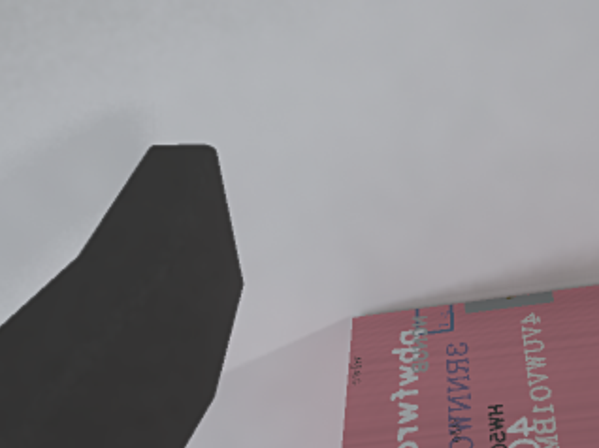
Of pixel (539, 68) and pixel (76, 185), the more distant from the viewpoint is pixel (76, 185).
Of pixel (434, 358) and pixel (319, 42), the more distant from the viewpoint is pixel (434, 358).
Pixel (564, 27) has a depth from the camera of 165 mm.
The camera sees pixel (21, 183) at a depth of 216 mm.
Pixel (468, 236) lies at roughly 211 mm from the camera.
